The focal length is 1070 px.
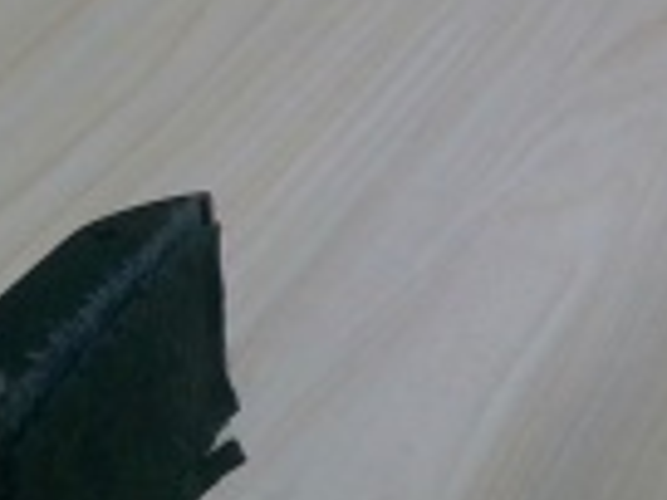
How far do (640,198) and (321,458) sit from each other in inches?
4.10

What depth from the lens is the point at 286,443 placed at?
253mm

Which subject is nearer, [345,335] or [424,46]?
[345,335]

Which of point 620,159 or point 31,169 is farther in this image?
point 31,169

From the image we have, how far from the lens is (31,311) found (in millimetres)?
80

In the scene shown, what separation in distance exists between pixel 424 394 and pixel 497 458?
0.92 inches

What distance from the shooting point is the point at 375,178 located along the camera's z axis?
28.8cm

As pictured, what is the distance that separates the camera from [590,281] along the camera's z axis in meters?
0.26

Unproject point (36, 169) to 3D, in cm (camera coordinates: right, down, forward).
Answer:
(-7.7, -2.2, 30.6)

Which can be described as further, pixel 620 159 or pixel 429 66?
pixel 429 66

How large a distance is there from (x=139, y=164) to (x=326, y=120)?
5.1cm

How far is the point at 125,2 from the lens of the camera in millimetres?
336

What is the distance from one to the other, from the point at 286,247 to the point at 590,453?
0.09 meters

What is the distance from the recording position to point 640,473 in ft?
0.77

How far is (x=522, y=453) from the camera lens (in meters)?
0.24

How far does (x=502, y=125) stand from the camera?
0.29 m

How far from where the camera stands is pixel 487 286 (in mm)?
265

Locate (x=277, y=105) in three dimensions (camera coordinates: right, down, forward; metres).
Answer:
(-0.015, -0.041, 0.305)

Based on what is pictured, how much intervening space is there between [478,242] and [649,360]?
5.4cm

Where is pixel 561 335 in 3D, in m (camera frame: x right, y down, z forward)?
(0.056, 0.021, 0.255)

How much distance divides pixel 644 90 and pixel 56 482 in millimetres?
247
